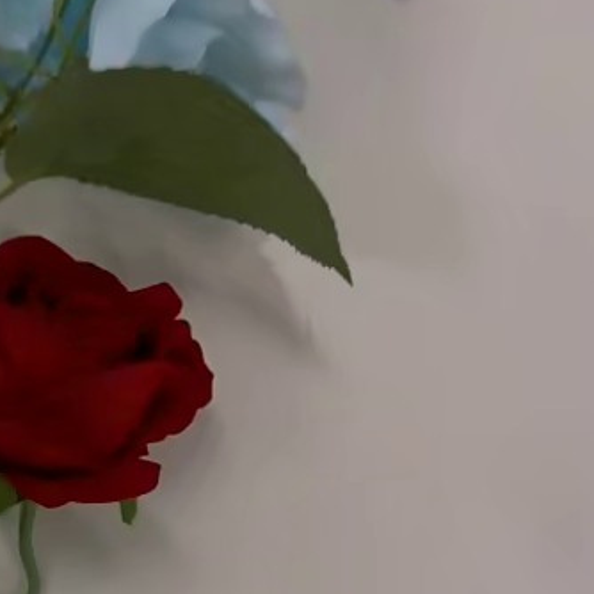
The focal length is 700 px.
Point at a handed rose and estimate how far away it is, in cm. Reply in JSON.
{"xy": [56, 377], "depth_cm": 19.3}
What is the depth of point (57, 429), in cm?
19.4
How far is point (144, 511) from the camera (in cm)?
26.2
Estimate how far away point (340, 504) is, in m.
0.27
